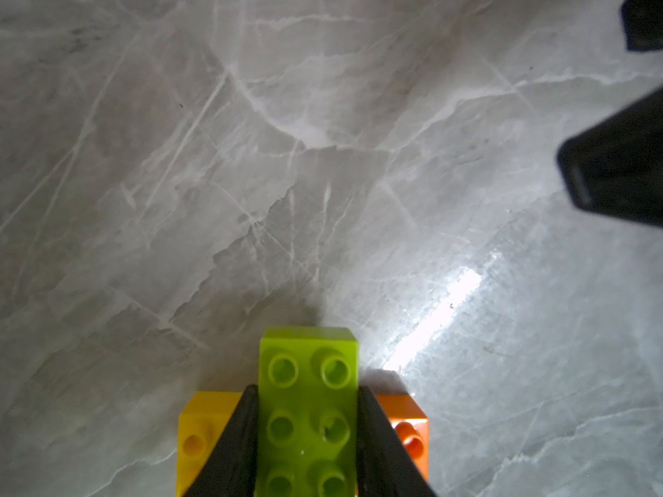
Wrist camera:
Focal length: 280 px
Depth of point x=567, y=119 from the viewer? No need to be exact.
Approximately 13cm.

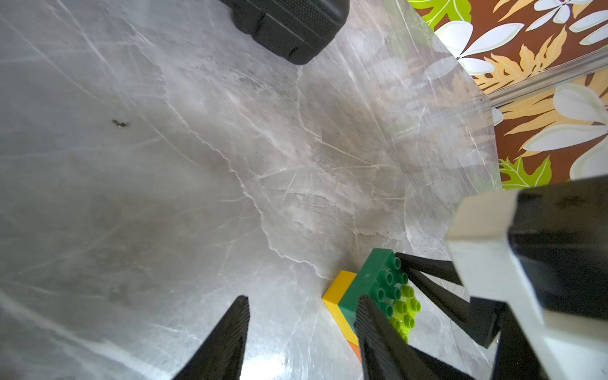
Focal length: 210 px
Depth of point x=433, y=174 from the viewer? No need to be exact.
Approximately 34cm.

